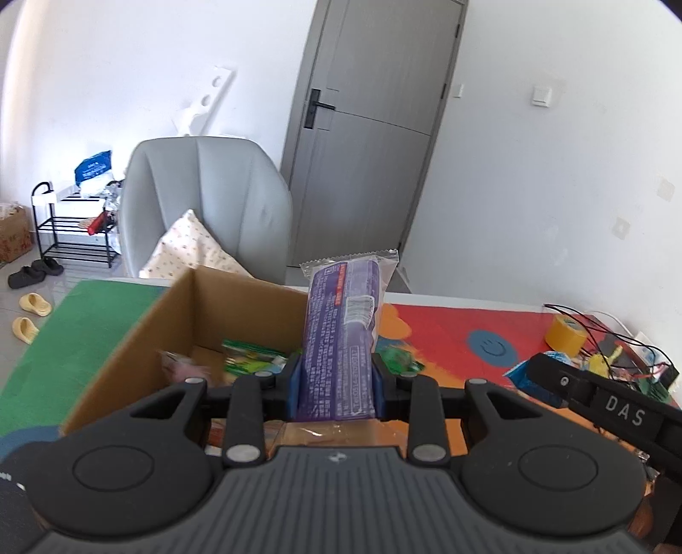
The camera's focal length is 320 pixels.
Depth comparison between pixel column 348, row 432 and pixel column 604, row 304: which is farther?
=> pixel column 604, row 304
Depth comparison between pixel column 192, row 526 and pixel column 514, row 256: which is farther?
=> pixel column 514, row 256
Depth comparison between pixel column 282, row 131 and pixel column 380, row 235: which is farther?
=> pixel column 380, row 235
Find the depth of pixel column 483, row 102. [cm]
=> 124.0 cm
